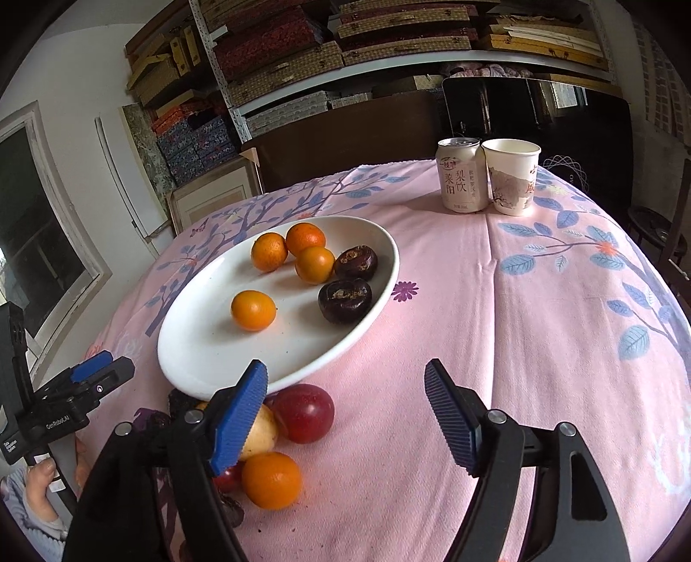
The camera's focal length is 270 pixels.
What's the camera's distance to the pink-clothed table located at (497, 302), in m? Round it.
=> 0.19
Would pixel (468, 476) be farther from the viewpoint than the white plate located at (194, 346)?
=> no
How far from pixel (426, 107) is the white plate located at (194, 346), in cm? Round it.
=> 109
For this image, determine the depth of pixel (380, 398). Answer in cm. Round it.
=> 16
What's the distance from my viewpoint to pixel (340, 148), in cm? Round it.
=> 104
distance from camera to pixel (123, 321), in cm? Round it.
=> 35
